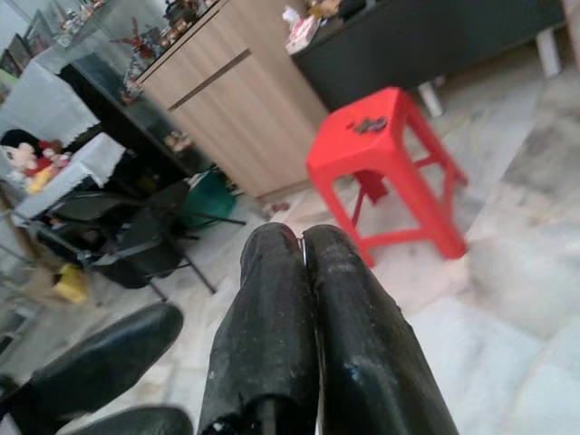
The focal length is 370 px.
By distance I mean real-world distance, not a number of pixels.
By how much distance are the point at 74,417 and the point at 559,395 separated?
2.820 feet

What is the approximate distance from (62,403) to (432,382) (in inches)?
6.57

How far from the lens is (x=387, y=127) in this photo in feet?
2.89

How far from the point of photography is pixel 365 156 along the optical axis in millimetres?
891

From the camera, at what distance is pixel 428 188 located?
0.94 metres

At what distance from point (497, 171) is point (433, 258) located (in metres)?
0.35

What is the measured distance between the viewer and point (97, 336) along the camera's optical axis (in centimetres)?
16.1

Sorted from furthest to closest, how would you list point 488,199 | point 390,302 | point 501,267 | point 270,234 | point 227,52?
point 227,52, point 488,199, point 501,267, point 270,234, point 390,302

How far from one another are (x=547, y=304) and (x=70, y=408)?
95.0 centimetres

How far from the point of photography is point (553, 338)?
0.77m

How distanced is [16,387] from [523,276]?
998 mm

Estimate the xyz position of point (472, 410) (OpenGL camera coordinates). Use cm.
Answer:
(39.2, -41.7, -77.2)

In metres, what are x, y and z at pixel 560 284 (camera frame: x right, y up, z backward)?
(0.619, -0.160, -0.825)

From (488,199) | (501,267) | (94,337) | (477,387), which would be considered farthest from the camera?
(488,199)

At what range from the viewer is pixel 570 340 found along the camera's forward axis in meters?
0.75

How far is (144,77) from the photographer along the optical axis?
58.74 inches

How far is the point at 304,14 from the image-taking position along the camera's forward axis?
1.51 meters

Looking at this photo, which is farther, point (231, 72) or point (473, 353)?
point (231, 72)

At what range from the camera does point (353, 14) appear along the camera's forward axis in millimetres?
1269

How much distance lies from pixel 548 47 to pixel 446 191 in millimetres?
636

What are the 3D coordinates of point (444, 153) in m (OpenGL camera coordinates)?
(0.472, 0.181, -1.100)

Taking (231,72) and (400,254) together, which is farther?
(231,72)

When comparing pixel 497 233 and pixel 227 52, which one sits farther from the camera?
pixel 227 52
